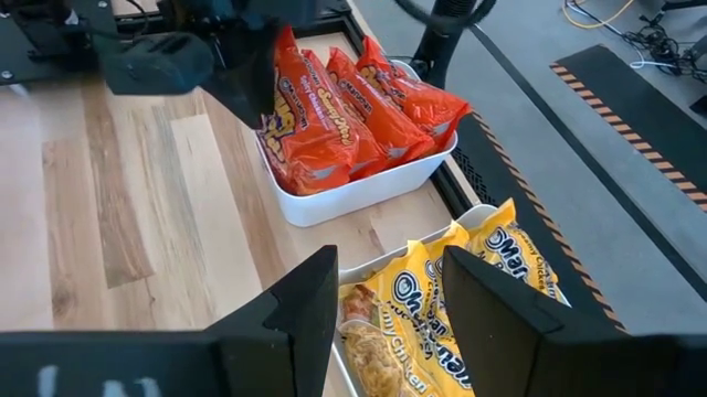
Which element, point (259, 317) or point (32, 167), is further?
point (32, 167)

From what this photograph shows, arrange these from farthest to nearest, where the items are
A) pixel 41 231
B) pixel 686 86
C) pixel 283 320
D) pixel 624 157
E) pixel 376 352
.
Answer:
pixel 686 86
pixel 624 157
pixel 41 231
pixel 376 352
pixel 283 320

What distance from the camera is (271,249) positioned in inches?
14.62

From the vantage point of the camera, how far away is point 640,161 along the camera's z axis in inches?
67.10

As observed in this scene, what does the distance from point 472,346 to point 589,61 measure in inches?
97.61

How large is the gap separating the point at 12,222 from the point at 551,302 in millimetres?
464

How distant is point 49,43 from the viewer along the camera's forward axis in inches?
16.07

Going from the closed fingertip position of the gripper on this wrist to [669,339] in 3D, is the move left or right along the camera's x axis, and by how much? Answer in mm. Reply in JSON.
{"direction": "right", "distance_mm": 24}

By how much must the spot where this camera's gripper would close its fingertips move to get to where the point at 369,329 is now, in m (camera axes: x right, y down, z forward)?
(-0.002, 0.084, 0.172)

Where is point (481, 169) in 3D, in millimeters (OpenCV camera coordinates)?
(522, -132, 1528)

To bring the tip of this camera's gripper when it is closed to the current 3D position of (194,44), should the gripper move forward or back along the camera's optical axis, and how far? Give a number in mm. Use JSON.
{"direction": "forward", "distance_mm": 90}

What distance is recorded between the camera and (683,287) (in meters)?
1.404

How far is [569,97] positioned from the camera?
1863 millimetres

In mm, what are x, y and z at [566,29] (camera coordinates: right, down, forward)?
(1276, -1055, 2175)

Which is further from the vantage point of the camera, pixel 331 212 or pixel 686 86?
pixel 686 86

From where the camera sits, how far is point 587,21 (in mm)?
2231

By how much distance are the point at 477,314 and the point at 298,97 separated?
0.251m

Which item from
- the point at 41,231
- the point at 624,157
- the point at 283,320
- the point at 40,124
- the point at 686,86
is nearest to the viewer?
the point at 283,320

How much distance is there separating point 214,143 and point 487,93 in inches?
65.80

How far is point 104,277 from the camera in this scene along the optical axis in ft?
1.090

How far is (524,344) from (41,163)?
1.597 feet

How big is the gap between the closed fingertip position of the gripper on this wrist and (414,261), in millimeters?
166

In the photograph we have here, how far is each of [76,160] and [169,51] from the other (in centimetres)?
28.2

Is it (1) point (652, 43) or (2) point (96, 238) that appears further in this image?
(1) point (652, 43)

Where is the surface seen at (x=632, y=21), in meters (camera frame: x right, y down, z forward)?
(1.763, -1.155, 2.274)

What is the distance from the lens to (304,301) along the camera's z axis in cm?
7.0

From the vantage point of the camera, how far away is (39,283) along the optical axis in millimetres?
320
